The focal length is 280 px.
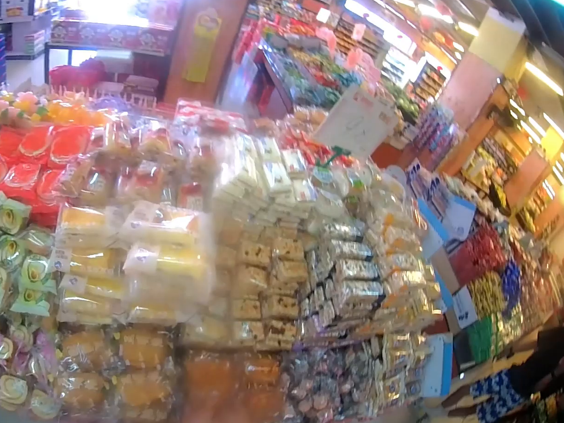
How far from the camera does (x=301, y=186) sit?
2.423ft

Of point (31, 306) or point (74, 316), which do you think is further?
point (74, 316)

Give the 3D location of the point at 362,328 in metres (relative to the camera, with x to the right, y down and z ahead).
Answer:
(0.240, 0.321, 0.730)

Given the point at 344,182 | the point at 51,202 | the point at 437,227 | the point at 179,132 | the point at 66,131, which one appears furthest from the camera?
the point at 179,132

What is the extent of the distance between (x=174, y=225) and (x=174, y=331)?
0.948 ft

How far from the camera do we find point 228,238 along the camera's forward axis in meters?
0.70

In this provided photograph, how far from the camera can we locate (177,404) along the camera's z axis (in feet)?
1.68

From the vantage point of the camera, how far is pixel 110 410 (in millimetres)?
404

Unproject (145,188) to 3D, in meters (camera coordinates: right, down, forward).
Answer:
(-0.285, -0.050, 0.549)

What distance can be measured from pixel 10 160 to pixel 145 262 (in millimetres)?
509

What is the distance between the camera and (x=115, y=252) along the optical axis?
512 mm

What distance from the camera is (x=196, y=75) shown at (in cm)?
214.9

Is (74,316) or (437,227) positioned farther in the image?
(437,227)

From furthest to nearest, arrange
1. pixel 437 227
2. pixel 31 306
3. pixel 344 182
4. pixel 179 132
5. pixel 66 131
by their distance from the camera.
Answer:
1. pixel 179 132
2. pixel 437 227
3. pixel 344 182
4. pixel 66 131
5. pixel 31 306

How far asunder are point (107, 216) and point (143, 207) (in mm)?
85

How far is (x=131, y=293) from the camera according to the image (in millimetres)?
476

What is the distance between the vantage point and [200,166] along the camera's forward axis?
0.70 m

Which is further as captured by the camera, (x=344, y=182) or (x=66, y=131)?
(x=344, y=182)

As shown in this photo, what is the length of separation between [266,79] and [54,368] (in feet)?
12.49

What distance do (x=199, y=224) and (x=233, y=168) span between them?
155 mm

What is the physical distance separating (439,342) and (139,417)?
1.04 meters

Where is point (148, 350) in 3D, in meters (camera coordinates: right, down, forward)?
(-0.278, 0.306, 0.515)

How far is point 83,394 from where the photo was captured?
37.7cm
